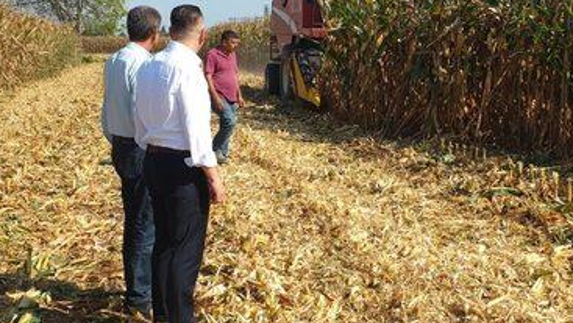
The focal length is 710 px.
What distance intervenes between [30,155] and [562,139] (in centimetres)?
563

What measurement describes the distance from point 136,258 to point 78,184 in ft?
9.40

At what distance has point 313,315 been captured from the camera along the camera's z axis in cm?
374

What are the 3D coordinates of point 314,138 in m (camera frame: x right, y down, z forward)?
(0.39, -0.32, 9.82)

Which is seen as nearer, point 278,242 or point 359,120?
point 278,242

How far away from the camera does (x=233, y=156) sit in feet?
26.6

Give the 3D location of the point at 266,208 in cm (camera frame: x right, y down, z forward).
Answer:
(-16, 38, 582)

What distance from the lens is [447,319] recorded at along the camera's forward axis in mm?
3737

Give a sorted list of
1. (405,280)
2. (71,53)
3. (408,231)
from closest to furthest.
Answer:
(405,280), (408,231), (71,53)

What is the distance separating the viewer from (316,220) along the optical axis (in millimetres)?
5491

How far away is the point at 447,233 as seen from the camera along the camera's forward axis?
17.6 ft

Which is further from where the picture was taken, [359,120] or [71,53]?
[71,53]

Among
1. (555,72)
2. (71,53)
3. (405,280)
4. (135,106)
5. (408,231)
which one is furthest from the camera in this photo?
(71,53)

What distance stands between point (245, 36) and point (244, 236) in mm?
24380

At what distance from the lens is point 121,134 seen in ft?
12.4

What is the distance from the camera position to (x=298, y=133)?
10.2 metres

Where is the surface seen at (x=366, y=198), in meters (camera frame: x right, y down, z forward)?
(0.72, 0.34, 6.39)

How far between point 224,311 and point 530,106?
504 centimetres

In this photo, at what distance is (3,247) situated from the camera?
4.86 meters

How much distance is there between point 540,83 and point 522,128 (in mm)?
578

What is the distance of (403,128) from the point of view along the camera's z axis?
9434 millimetres

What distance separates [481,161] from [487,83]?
1115mm

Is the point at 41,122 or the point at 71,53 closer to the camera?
the point at 41,122
